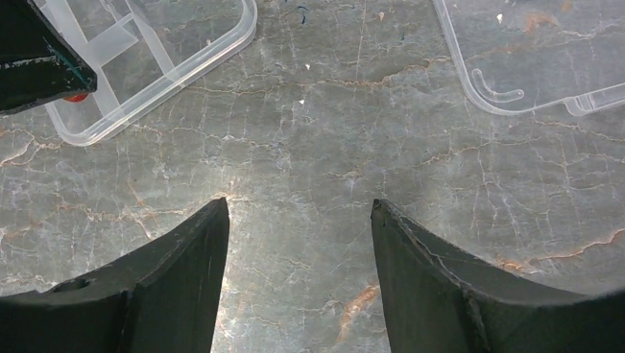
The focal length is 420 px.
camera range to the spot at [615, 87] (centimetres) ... 24.2
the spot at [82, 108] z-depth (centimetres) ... 29.3
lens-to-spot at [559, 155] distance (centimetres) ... 24.4
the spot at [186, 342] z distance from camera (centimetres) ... 9.7
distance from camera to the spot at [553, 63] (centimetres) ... 24.8
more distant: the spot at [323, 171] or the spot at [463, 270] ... spot at [323, 171]
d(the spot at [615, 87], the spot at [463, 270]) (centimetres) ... 22.6
